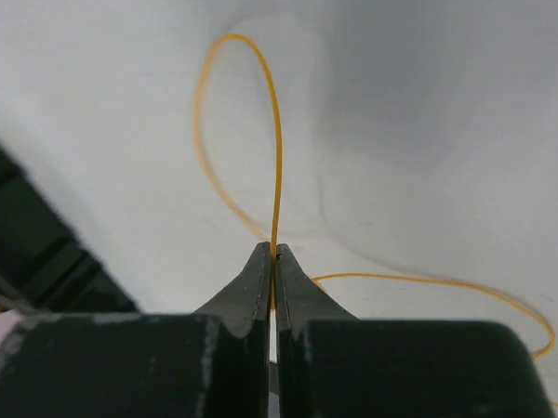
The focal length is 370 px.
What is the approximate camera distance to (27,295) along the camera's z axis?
348 millimetres

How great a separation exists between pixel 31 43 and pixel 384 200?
21.8cm

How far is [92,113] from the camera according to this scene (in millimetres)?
231

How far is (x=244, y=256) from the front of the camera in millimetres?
286

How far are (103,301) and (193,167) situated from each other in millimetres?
304

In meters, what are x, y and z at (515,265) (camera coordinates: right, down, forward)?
(0.121, 0.029, 0.184)

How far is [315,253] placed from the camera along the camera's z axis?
0.244 metres

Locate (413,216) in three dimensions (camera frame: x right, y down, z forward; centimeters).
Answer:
(6.9, 0.4, 18.8)

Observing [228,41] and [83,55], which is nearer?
[228,41]

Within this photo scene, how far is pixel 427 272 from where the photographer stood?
0.215 meters

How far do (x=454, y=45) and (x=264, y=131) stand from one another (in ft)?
0.305

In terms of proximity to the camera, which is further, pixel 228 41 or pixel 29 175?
pixel 29 175

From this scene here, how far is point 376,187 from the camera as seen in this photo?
18.4 centimetres

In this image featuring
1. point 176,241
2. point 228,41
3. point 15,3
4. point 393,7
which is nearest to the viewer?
point 393,7

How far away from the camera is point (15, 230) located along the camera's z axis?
1.088ft

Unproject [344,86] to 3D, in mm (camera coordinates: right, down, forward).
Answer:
(27, -51, 152)

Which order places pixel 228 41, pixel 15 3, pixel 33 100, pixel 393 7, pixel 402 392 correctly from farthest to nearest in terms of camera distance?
pixel 33 100 > pixel 15 3 > pixel 228 41 > pixel 393 7 > pixel 402 392

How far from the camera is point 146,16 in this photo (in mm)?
164

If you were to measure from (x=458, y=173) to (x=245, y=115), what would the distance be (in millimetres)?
104

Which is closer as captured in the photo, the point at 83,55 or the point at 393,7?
the point at 393,7

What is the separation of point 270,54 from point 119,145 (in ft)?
0.457

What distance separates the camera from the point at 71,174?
301 millimetres

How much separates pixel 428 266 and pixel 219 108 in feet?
0.482
